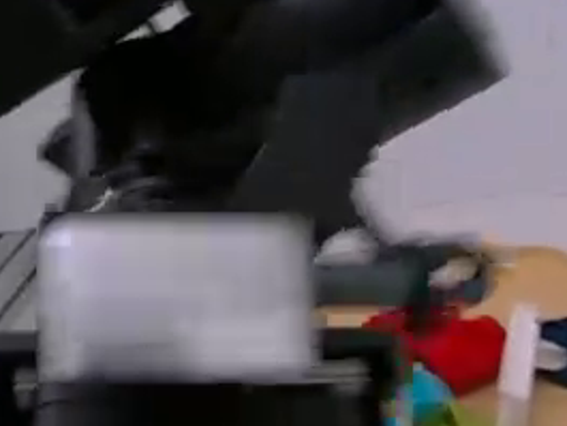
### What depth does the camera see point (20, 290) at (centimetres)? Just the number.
77.4

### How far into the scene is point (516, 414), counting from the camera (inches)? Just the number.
18.0

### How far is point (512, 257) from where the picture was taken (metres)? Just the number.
0.679

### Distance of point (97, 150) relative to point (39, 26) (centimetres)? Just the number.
3.4

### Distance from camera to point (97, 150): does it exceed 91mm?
yes

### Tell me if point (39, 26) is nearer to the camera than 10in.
yes

